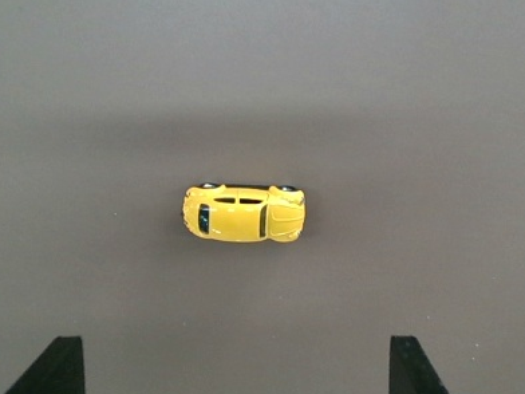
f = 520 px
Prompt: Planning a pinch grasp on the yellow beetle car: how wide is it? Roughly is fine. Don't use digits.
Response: five centimetres

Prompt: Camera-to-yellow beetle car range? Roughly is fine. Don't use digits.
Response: forty-two centimetres

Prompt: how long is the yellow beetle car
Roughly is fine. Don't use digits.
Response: ten centimetres

